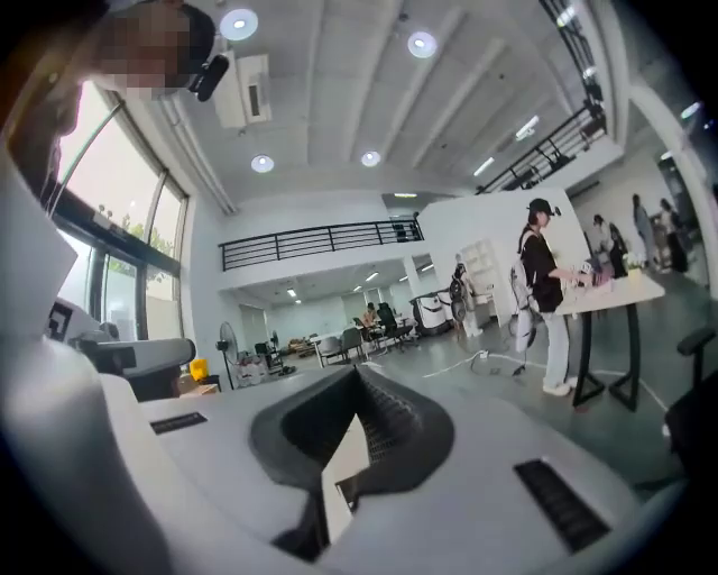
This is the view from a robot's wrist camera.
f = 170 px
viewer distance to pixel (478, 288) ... 3.60 m
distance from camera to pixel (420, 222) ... 5.24 m
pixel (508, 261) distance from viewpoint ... 2.81 m
